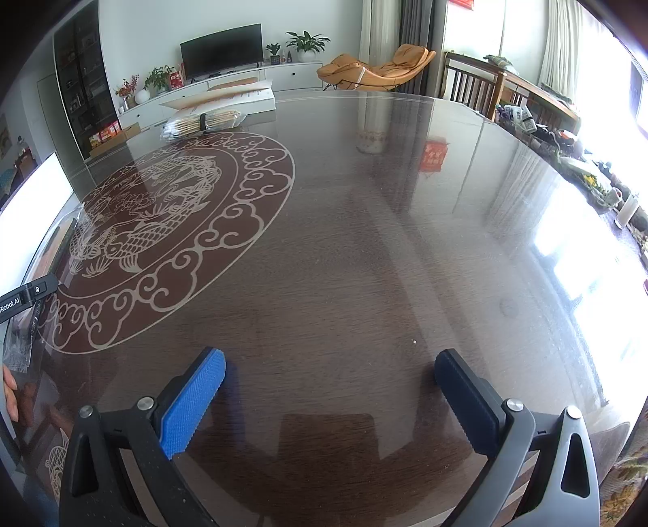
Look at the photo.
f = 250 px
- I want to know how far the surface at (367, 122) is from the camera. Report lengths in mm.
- Approx. 306 millimeters
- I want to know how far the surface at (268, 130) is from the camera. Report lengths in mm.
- Approx. 289 millimeters
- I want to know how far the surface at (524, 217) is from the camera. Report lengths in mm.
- Approx. 190 millimeters
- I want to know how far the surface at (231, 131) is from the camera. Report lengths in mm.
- Approx. 300 millimeters
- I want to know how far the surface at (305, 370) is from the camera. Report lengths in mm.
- Approx. 114 millimeters
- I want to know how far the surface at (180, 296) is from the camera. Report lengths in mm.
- Approx. 137 millimeters
